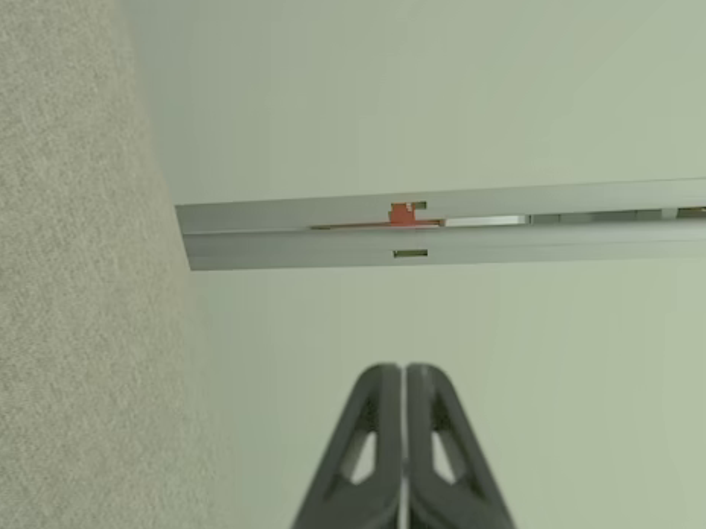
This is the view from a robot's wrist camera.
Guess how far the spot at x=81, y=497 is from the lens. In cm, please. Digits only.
28.1
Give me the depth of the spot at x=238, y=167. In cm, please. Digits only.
72.9
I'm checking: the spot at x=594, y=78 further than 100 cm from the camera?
no
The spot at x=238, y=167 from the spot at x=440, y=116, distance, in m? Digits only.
0.198
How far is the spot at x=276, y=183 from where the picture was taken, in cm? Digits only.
73.3
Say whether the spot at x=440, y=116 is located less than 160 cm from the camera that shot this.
yes
